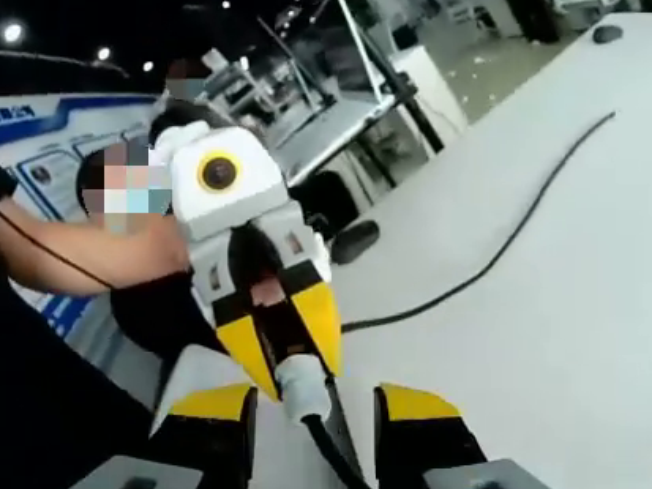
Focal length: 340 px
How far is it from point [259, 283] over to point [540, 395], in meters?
roughly 0.251m
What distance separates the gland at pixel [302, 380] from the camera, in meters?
roughly 0.143m
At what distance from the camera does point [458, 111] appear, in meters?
roughly 1.902m
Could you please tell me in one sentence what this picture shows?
The picture shows a white, black and yellow gripper holding a white fitting on a dark cable above a pale table, with people in the background.
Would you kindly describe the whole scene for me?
A white gripper device with yellow-tipped jaws is in the middle of the view, and two more yellow and black jaws reach in from the bottom edge. A dark cable runs across a pale tabletop on the right. Behind it are people with blurred-out faces, blue and white display panels, and a room with equipment and ceiling lights.
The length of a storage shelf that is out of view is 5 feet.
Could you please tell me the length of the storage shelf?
It is 5 feet.
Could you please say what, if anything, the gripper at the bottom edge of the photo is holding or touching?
Its jaws are open and do not appear to be holding anything.
